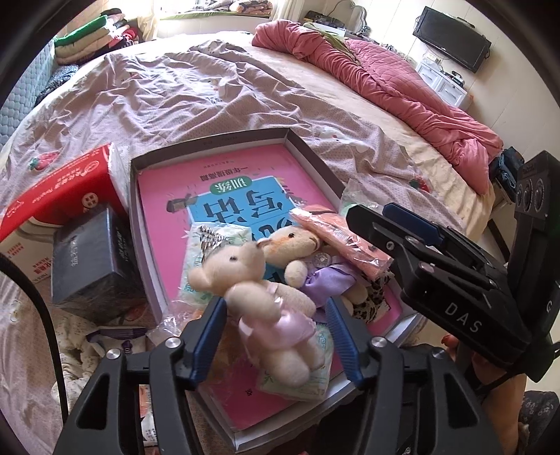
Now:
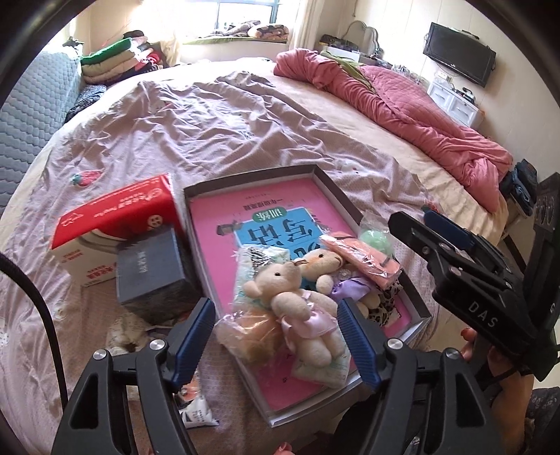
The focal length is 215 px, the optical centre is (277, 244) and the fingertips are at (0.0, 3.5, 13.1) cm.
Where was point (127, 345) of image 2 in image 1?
[71, 351]
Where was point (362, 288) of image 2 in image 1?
[344, 278]
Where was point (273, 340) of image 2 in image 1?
[227, 350]
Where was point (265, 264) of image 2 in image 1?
[217, 246]
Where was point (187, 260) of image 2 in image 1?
[126, 246]
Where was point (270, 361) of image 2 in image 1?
[225, 375]
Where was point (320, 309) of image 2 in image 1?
[290, 307]
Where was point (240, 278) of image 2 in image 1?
[187, 267]
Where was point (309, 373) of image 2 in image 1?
[278, 389]
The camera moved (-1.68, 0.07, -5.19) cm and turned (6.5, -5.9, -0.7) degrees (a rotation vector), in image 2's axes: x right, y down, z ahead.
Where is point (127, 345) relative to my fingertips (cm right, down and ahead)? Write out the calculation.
In image 1: (71, 351)
Lens distortion: too large to triangulate
Depth by eye ≈ 16.3 cm
Right of the camera ≈ -15.5 cm
Down from the camera ≈ 10.3 cm
From the fingertips = (right, down, depth) - fingertips = (-15.5, 10.3, 16.3) - (0.0, 3.5, 13.1) = (-15.5, 6.8, 3.2) cm
Is that point where the fingertips would close? no
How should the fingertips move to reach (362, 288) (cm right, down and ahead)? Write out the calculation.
In image 1: (344, 278)
Lens distortion: too large to triangulate
Depth by eye ≈ 19.8 cm
Right of the camera ≈ 8.3 cm
Down from the camera ≈ 4.3 cm
From the fingertips = (right, down, depth) - fingertips = (8.3, 4.3, 19.8) - (0.0, 3.5, 13.1) = (8.3, 0.8, 6.7) cm
Is that point where the fingertips would close? no
